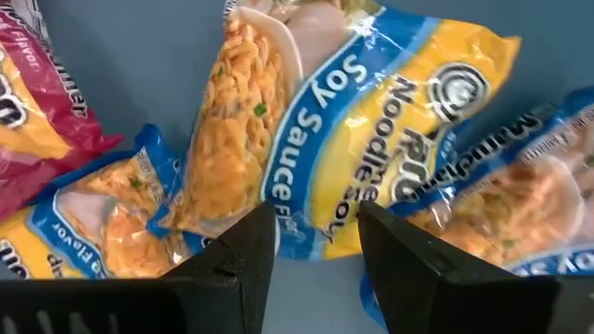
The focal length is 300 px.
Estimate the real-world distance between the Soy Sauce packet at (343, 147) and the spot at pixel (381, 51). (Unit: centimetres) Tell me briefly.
approx 3.6 cm
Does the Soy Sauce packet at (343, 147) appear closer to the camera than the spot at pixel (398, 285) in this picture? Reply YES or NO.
NO
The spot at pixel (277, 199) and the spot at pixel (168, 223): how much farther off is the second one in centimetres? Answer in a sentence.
I'd say 2.1 cm.
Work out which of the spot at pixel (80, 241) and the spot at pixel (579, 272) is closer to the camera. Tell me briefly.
Going with the spot at pixel (579, 272).
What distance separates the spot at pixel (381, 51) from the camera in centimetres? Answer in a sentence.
I'd estimate 10.5 cm.
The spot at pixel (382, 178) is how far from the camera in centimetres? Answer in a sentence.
It's about 11.0 cm away.
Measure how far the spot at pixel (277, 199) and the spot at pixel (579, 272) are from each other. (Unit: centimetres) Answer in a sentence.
They're about 12.4 cm apart.
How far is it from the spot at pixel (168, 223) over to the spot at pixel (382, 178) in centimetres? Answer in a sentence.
My estimate is 9.2 cm.
